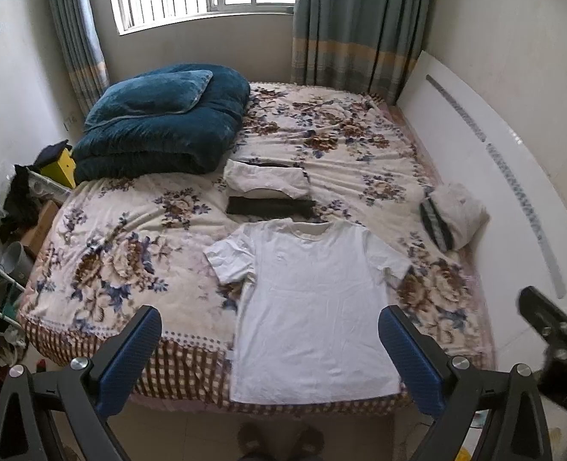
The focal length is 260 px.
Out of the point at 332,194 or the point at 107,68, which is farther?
the point at 107,68

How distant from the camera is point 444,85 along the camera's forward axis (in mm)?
1272

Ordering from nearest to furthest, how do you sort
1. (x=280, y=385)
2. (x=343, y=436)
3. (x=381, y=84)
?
(x=280, y=385), (x=343, y=436), (x=381, y=84)

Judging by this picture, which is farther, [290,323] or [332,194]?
[332,194]

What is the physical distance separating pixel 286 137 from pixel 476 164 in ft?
3.39

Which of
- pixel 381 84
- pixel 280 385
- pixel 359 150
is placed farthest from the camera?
pixel 381 84

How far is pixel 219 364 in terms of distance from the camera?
687 mm

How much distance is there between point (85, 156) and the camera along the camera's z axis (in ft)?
3.55

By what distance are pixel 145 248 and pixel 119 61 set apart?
81.32 inches

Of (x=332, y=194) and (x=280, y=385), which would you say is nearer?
(x=280, y=385)

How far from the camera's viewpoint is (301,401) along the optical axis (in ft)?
2.15

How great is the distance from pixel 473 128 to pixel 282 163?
42.10 inches

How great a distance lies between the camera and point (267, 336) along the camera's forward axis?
76.1cm

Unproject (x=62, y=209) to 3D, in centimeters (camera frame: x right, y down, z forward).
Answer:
(-117.8, -10.7, 102.2)

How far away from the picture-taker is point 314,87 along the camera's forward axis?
5.701 ft

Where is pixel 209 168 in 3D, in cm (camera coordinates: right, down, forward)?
(-33.6, -28.0, 113.0)

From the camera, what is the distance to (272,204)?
103.8 centimetres

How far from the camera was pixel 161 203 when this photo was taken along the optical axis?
1042 mm

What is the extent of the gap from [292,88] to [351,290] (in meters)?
1.49

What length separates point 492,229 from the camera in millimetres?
912

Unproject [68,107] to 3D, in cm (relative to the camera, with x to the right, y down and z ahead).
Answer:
(-207.6, -120.2, 167.8)

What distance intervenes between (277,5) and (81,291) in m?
2.33

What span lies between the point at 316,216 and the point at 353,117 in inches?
34.54
